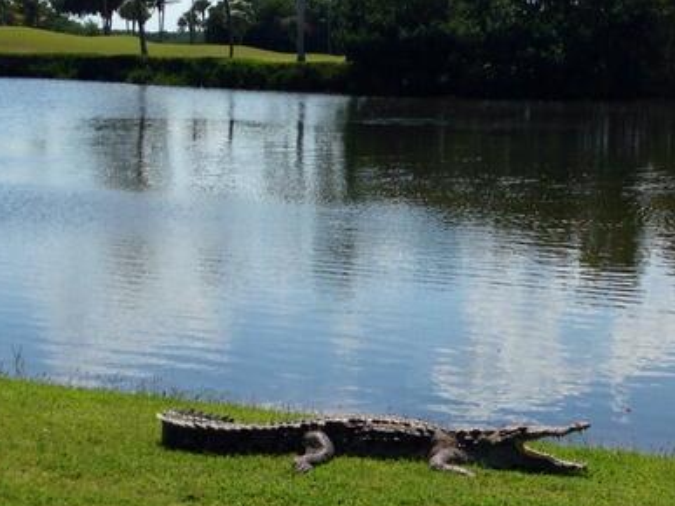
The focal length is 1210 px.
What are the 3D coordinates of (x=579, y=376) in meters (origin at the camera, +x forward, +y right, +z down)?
(12.34, 2.48, 1.26)

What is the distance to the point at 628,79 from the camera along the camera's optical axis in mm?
66242

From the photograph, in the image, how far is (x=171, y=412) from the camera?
26.6 ft

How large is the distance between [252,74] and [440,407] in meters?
59.0

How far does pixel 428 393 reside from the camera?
11.7 m

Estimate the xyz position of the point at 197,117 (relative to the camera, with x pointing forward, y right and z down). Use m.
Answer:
(48.71, -5.60, -5.43)

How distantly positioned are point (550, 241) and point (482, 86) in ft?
147

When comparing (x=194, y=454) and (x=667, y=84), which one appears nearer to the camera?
(x=194, y=454)

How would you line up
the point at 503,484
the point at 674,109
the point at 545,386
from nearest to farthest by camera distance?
the point at 503,484 < the point at 545,386 < the point at 674,109

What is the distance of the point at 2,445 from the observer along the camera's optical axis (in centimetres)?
749

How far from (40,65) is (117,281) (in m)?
61.6

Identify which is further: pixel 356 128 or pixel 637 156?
pixel 356 128

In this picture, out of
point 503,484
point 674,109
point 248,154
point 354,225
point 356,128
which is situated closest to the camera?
point 503,484

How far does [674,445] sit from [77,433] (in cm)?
510

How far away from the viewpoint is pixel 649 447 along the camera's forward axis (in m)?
10.1

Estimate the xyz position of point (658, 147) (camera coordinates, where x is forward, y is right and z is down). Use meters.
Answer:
(40.63, 10.84, -3.56)

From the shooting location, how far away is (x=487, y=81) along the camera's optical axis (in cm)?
6424

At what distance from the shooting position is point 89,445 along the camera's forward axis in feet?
25.0

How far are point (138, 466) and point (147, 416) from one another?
65.0 inches

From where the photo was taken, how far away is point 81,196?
25.3m

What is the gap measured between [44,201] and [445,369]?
1384 cm

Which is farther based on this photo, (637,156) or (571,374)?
(637,156)

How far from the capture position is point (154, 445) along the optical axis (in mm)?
7799
